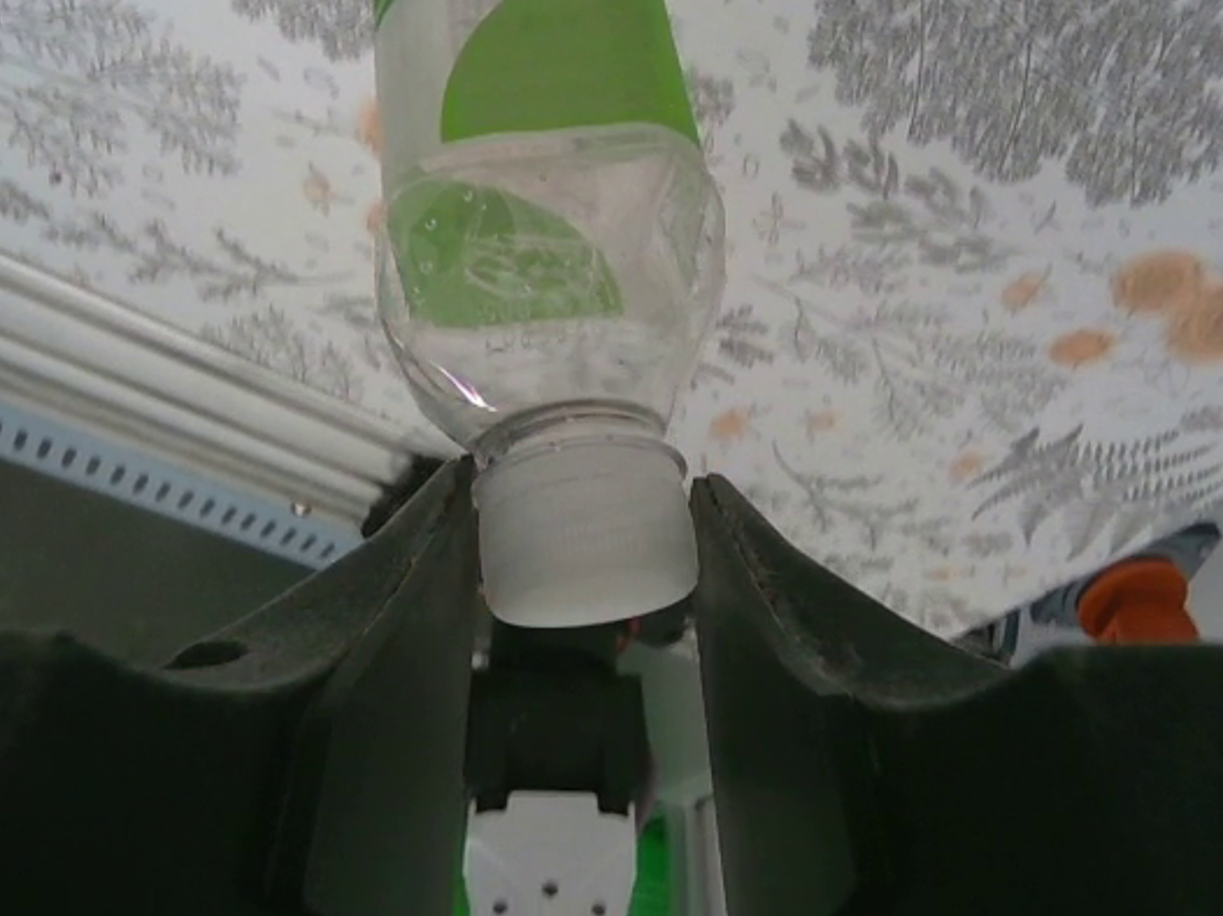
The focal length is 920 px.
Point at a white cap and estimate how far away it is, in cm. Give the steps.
Position in the image: (587, 528)
Edges: (576, 442), (596, 622)
Apparent span = √((596 − 576)² + (622 − 442)²) = 181 px
True span ≈ 2.4 cm
Distance = focal length × true span ÷ apparent span = 920 × 2.4 ÷ 181 = 12.2 cm
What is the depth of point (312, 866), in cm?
6.2
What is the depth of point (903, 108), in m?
0.295
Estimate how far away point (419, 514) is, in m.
0.115
